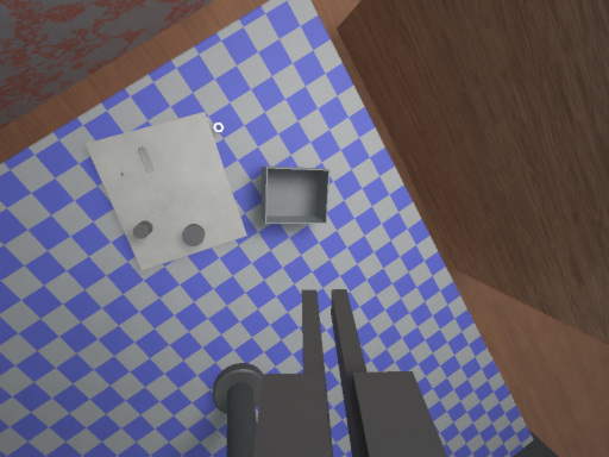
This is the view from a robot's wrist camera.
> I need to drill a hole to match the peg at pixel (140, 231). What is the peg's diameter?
2.0 centimeters
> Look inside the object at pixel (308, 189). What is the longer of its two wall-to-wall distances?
8.8 centimeters
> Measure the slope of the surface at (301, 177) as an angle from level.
0 deg
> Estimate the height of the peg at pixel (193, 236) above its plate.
1.3 centimeters
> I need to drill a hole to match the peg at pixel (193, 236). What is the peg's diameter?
3.2 centimeters
